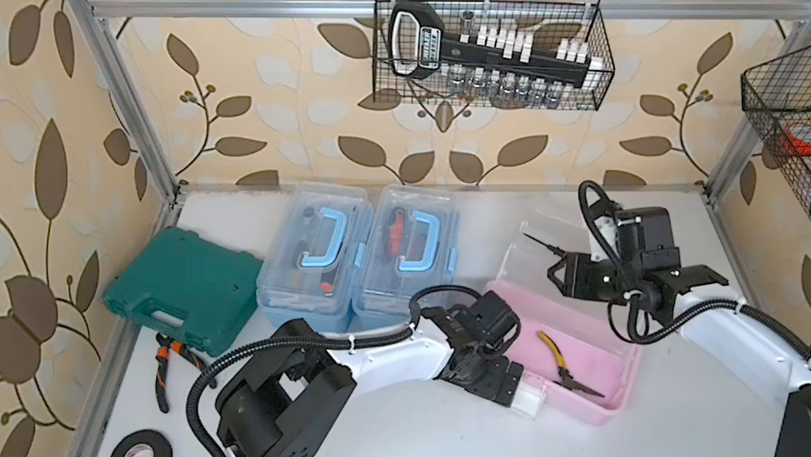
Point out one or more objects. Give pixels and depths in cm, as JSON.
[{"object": "black socket set holder", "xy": [419, 48], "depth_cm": 88.0}, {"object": "green tool case", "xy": [202, 291], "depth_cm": 100.4}, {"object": "orange screwdriver far box", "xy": [395, 231], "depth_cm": 105.8}, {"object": "red tape roll", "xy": [798, 138], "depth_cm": 82.0}]
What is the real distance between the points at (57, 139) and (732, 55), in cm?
114.4
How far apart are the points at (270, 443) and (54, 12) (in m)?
0.791
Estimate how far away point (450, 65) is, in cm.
90.0
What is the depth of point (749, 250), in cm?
117.0
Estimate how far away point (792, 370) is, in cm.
49.5
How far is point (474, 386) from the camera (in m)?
0.835
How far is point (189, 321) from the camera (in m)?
0.974
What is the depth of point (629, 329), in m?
0.640
